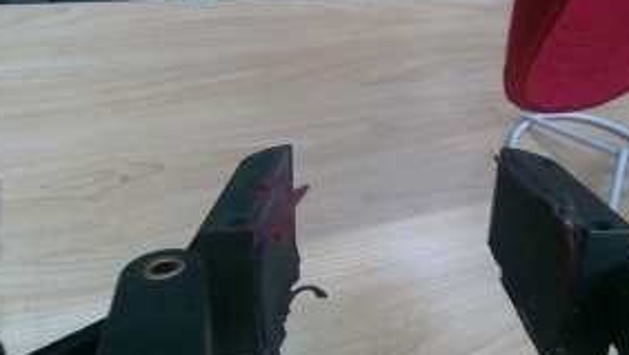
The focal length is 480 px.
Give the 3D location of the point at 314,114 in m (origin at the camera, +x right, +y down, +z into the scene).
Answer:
(0.001, -0.044, 0.336)

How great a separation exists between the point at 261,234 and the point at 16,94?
0.306 metres

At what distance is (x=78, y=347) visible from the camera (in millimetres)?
68

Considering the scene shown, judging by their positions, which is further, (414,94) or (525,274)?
(414,94)

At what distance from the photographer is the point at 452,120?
34.9cm

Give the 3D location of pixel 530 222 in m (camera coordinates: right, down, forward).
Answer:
(0.039, 0.008, 0.084)

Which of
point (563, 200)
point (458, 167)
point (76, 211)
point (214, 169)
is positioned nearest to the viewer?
point (563, 200)

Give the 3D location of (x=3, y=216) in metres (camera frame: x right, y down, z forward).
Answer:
(-0.155, 0.019, 0.253)

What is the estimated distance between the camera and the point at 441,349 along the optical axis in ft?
0.744

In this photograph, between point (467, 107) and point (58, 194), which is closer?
point (58, 194)

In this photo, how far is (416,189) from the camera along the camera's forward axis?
298mm

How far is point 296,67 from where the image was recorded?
0.373 m

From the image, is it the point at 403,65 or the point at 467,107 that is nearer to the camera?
the point at 467,107

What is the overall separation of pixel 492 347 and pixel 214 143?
197 millimetres

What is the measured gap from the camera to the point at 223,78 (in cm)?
35.2

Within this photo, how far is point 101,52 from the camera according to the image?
0.358 m

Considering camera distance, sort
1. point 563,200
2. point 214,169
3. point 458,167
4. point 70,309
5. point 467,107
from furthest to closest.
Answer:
1. point 467,107
2. point 458,167
3. point 214,169
4. point 70,309
5. point 563,200

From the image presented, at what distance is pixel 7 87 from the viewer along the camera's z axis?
320 mm

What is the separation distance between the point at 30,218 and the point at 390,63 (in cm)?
27.4

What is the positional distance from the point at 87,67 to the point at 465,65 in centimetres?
29.3

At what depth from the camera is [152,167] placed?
0.286m

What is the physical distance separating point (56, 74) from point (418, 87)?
0.257 metres

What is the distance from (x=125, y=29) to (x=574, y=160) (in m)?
0.351
